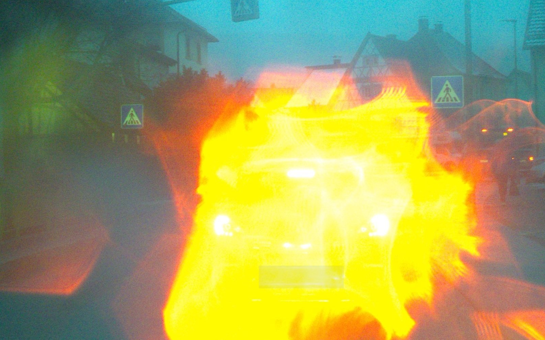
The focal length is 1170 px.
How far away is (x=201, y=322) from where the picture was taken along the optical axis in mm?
9371

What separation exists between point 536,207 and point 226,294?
18875mm

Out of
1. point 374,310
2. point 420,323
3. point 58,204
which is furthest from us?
point 58,204

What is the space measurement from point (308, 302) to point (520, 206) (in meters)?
18.4

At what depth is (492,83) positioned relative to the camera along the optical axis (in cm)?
2709

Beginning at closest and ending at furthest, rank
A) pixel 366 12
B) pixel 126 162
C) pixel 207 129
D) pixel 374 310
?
pixel 374 310 < pixel 366 12 < pixel 126 162 < pixel 207 129

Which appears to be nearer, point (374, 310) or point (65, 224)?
point (374, 310)

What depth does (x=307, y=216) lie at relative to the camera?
944cm

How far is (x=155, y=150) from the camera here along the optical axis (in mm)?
36612

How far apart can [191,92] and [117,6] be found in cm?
1761

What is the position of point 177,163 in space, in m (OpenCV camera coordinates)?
(-3.59, -0.25, 44.21)

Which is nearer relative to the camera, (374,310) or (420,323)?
(374,310)

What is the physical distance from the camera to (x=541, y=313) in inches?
425

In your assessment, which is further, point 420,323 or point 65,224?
point 65,224

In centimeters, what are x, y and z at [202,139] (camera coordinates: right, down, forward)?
(-263, -117, 4394)

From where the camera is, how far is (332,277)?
9.37 meters

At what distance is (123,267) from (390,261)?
27.8m

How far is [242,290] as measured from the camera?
939 centimetres

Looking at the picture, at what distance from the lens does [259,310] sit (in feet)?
30.5

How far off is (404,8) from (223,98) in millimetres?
18614

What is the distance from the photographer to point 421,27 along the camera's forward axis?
2718 cm

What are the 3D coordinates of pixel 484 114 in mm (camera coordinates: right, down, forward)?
(4908, -1285, 27137)

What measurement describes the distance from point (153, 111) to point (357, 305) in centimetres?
2752
